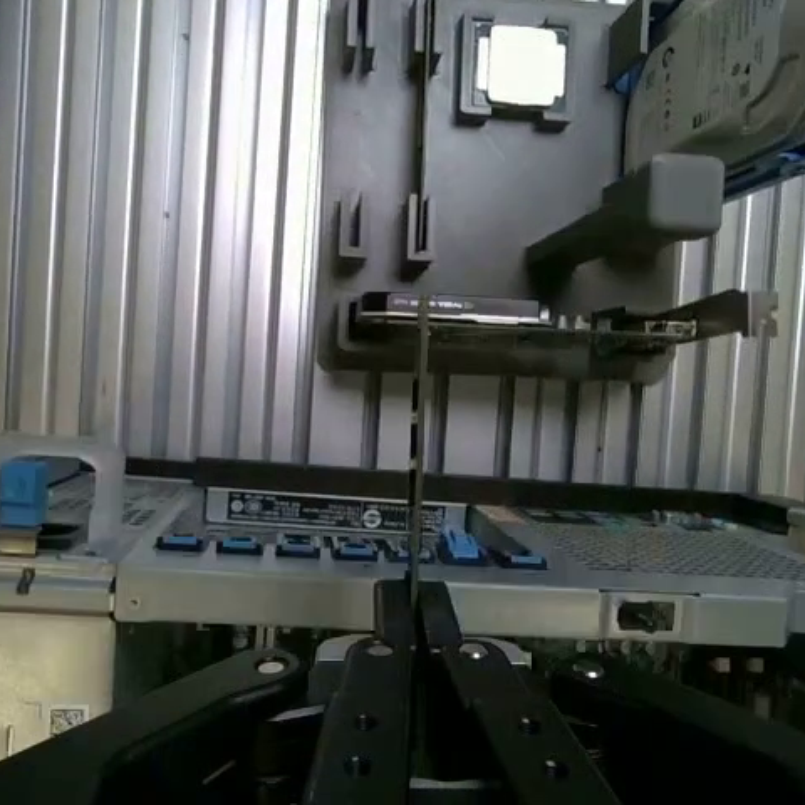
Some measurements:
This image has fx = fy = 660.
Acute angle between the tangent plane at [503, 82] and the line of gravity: 89°
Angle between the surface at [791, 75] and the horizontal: 89°
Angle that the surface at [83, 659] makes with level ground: 4°
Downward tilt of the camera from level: 80°
